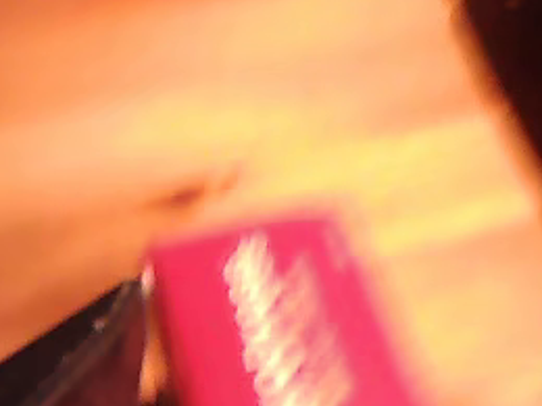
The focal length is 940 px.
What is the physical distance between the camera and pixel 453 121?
24.5cm

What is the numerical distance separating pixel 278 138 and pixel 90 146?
0.159 ft

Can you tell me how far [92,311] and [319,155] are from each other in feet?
0.414

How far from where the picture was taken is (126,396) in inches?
4.78

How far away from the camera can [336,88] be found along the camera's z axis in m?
0.255

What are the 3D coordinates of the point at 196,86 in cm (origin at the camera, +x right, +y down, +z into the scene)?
(-2.0, -3.2, 25.8)

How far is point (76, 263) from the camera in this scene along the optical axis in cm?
22.0

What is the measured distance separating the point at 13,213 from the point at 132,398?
0.118 metres

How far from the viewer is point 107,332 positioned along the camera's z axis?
0.114 meters

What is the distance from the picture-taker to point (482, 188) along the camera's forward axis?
9.02 inches

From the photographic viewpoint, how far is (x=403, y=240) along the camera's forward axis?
220mm

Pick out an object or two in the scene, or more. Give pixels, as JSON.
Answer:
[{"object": "red carton", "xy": [294, 392]}]

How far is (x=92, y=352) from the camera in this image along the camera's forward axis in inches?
4.31

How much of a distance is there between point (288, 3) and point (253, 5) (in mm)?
11

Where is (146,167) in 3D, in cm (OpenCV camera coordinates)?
(-3.1, -0.9, 23.9)
